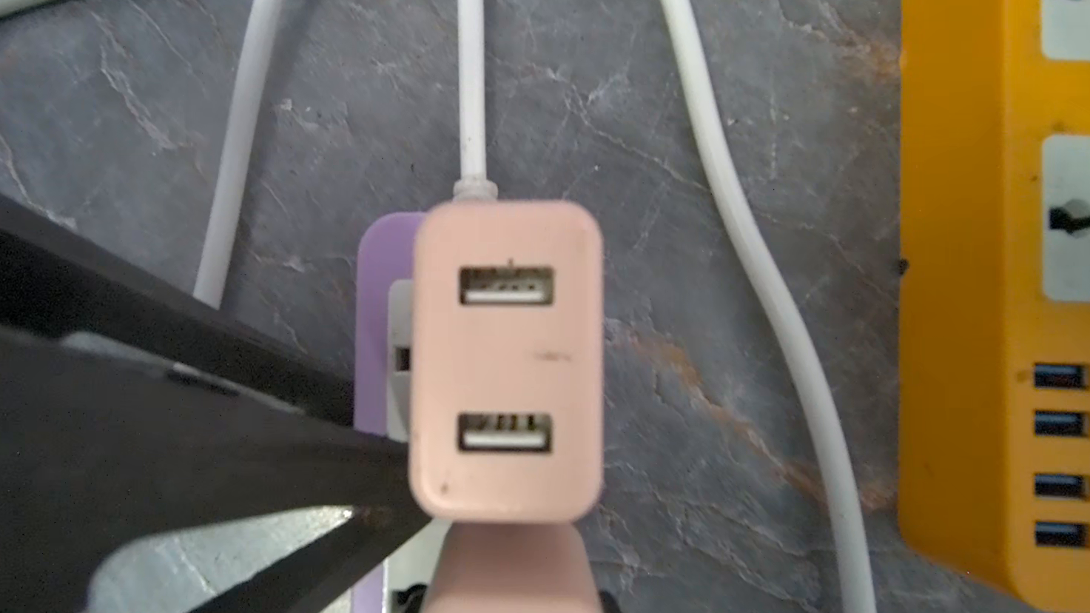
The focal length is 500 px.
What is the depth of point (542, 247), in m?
0.066
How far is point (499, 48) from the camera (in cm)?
14.5
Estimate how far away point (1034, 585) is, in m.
0.105
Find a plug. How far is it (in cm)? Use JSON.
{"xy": [506, 346], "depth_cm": 6.6}
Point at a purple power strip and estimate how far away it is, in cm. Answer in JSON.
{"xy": [388, 245], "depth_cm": 11.4}
